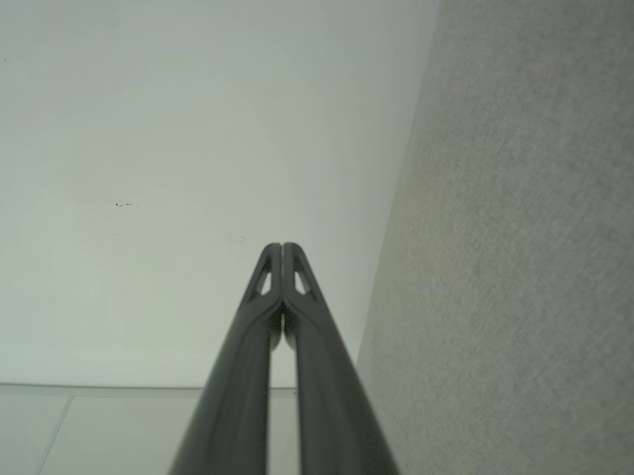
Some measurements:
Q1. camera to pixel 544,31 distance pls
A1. ~17.1 centimeters

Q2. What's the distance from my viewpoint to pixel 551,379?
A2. ~17.2 centimeters

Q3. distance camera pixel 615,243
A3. ~14.1 centimeters

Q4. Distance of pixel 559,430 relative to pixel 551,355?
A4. ~3.6 centimeters

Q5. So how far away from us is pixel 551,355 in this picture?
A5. ~17.1 centimeters

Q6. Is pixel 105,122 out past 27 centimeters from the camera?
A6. yes

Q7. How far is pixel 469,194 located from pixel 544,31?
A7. ~10.1 centimeters

